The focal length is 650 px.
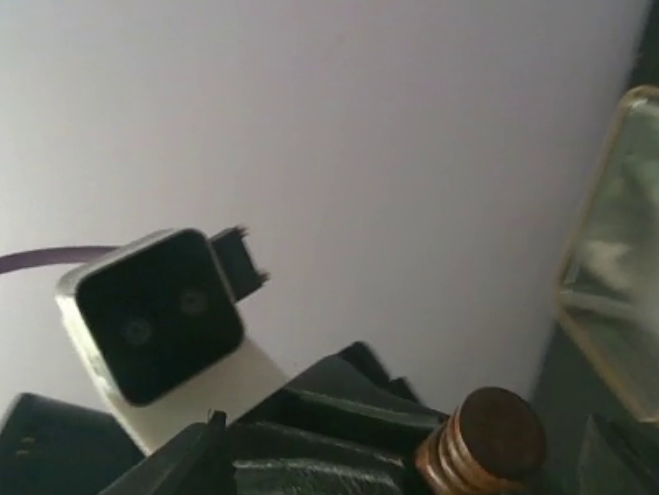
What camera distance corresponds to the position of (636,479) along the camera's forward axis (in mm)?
71

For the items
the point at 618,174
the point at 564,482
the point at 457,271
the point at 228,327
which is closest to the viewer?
the point at 228,327

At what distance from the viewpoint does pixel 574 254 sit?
1.643ft

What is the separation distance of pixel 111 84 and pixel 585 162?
19.03 inches

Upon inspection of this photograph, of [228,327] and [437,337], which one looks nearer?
[228,327]

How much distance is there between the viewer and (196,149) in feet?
2.110

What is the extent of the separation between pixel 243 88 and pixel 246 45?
0.134 ft

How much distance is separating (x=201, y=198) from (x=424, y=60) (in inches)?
10.27

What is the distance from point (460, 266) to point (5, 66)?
48.2 cm

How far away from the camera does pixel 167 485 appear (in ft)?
0.240

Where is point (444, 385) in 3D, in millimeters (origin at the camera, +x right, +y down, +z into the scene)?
(126, 151, 703)

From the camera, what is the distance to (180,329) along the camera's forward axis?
19.7 cm

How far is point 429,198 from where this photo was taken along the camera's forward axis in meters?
0.662

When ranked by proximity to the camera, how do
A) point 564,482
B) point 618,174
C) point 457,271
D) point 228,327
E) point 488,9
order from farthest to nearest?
point 457,271, point 488,9, point 564,482, point 618,174, point 228,327

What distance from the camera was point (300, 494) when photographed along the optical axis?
0.152 meters

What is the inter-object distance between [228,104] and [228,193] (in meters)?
0.087

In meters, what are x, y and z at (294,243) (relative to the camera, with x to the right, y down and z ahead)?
(-0.035, -0.005, 0.666)

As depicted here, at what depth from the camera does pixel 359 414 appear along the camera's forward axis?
164 mm

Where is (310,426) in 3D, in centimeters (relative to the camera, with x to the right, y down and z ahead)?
(-0.5, 5.2, 18.9)

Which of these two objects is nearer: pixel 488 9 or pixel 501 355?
pixel 488 9

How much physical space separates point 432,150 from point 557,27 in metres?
0.180

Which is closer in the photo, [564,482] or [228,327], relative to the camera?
[228,327]

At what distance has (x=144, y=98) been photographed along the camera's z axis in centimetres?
63.2
